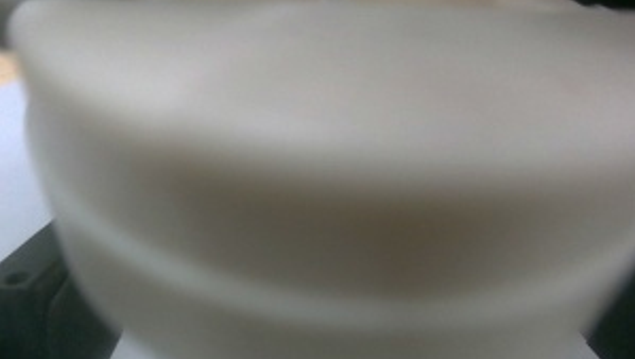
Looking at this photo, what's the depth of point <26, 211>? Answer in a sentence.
From the viewpoint of this photo, point <26, 211> is 179mm away.

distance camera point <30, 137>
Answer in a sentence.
Measured from the camera, point <30, 137> is 216mm away.

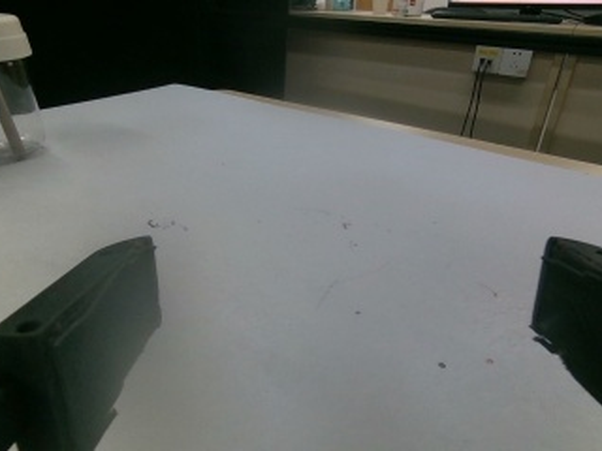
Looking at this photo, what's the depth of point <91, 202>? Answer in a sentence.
From the viewpoint of this photo, point <91, 202> is 310mm away.

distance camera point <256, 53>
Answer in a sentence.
Measured from the camera, point <256, 53> is 1341mm away.

